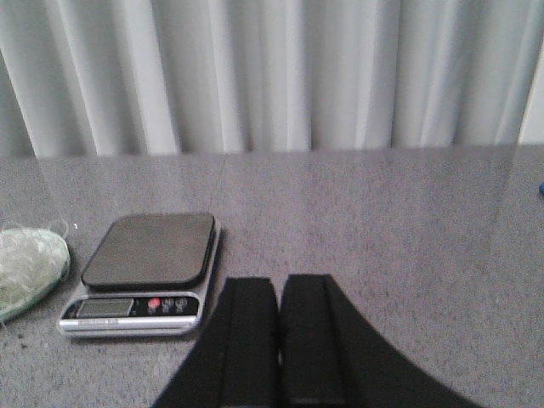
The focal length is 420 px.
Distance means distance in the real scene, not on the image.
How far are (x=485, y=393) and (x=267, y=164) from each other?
20.61 inches

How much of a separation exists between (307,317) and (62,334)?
1.430 feet

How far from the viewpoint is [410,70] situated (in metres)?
0.773

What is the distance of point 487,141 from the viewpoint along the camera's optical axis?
0.832m

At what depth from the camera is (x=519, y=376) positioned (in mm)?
376

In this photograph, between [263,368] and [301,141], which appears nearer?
[263,368]

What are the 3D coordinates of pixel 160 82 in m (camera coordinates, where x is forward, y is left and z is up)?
(0.784, 0.203, 0.207)

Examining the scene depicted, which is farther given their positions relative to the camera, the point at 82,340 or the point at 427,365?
the point at 82,340

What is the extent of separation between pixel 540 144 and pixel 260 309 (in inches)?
35.09

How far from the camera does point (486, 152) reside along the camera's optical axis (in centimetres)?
79.0

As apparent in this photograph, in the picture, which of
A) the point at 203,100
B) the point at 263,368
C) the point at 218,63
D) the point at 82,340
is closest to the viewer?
the point at 263,368

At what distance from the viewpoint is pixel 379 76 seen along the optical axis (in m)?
0.764

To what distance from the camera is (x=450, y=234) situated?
56.9 centimetres

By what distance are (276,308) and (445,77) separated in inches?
30.52

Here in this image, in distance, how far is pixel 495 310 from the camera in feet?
1.465

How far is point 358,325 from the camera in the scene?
0.282 ft

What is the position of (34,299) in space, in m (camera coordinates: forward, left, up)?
(0.475, 0.264, -0.119)

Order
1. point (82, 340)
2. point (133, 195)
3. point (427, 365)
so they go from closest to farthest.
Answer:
point (427, 365), point (82, 340), point (133, 195)

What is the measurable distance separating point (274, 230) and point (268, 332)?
0.512m

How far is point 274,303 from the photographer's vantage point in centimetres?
9.6

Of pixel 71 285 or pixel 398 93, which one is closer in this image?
pixel 71 285

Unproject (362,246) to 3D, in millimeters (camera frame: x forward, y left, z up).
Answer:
(552, -123, -70)

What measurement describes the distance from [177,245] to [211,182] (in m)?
0.239
